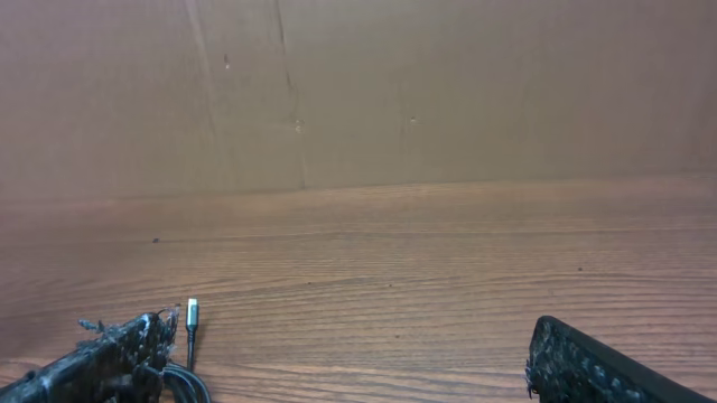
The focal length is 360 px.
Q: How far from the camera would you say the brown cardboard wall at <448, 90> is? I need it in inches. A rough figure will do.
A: The brown cardboard wall at <448, 90> sits about 22 inches away.
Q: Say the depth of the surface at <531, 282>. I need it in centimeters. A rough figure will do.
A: That's 38 centimeters.
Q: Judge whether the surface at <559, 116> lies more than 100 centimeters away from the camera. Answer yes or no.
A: No
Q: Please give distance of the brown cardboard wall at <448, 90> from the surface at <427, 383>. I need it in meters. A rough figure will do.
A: roughly 0.43 meters
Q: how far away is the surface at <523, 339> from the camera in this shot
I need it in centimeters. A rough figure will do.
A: 31 centimeters.
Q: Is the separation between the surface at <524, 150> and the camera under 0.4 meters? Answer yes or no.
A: No
